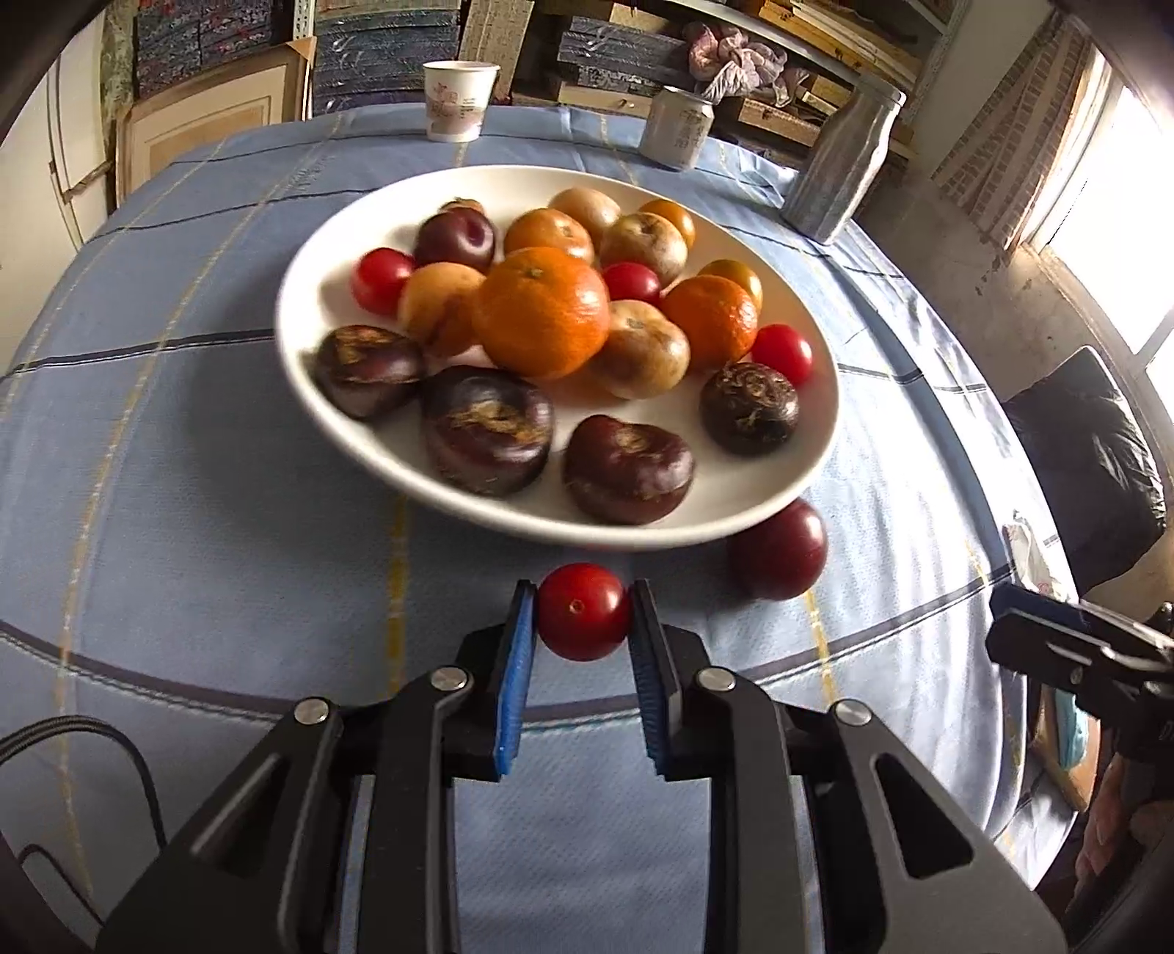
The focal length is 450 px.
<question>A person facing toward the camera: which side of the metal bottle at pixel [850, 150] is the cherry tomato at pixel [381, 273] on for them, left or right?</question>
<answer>right</answer>
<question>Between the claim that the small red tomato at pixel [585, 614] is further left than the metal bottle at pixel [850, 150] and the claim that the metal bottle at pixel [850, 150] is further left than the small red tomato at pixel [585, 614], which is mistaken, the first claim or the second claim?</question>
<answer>the second claim</answer>
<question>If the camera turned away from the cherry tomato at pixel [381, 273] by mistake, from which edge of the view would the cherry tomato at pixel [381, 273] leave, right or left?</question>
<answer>left</answer>
